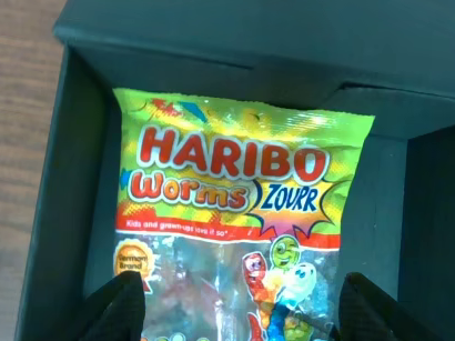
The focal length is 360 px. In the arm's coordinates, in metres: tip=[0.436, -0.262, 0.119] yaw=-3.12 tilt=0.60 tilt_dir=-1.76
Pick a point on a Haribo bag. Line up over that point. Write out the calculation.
Haribo bag: at (238, 168)
Going straight down, the gripper lands at: (210, 250)
Gap right in the image: about 0.014 m
Gap up in the image: about 0.045 m
Image right, in the arm's axes = (cos(yaw), sin(yaw)) = (cos(-3.12), sin(-3.12)) = (-1.000, -0.022)
Image up, in the arm's axes = (-sin(yaw), cos(yaw)) = (0.022, -1.000)
Move = gap right * image right + gap up * image up = 0.014 * (-1.000, -0.022) + 0.045 * (0.022, -1.000) = (-0.013, -0.045) m
Target = tip + move = (0.436, -0.262) + (-0.013, -0.045) = (0.423, -0.307) m
Length of the move = sqrt((-0.013)^2 + (-0.045)^2) = 0.047 m
Lined up before the move (within 0.02 m)? 0.047 >= 0.02, so no
